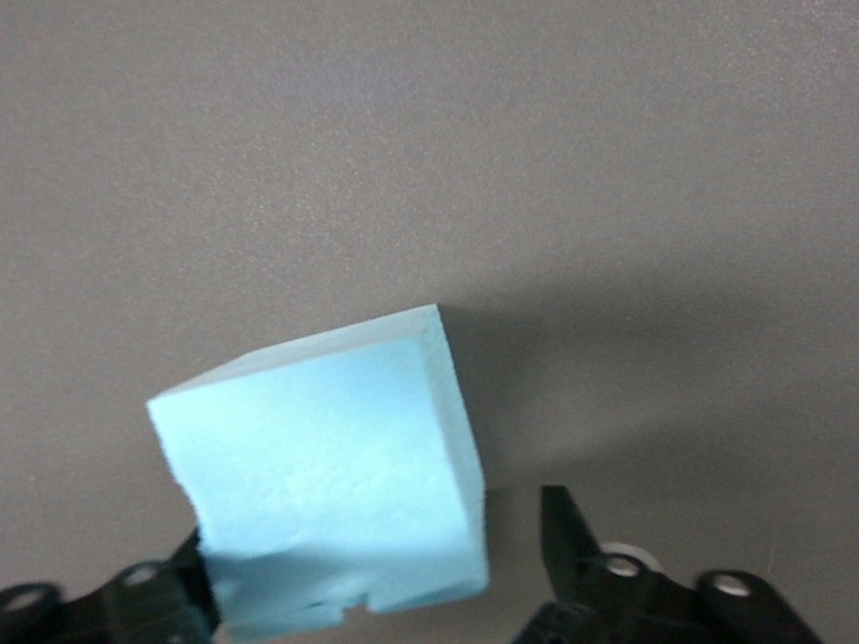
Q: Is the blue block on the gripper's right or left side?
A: Left.
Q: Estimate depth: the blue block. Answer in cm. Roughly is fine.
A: 11 cm.
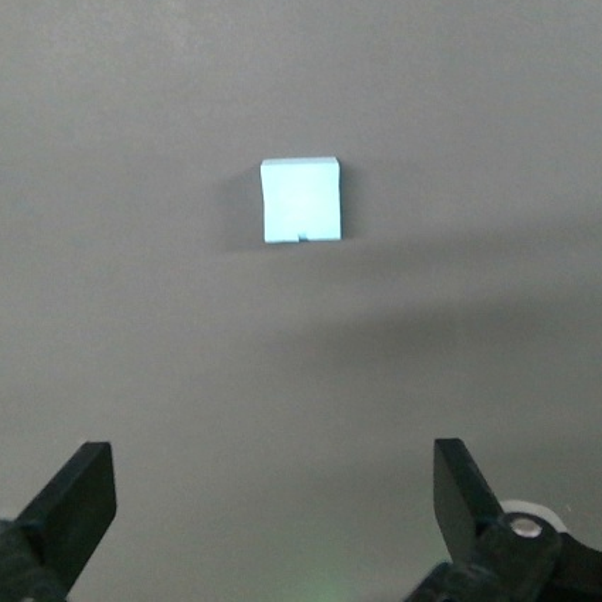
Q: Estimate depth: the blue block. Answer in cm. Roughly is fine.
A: 43 cm.
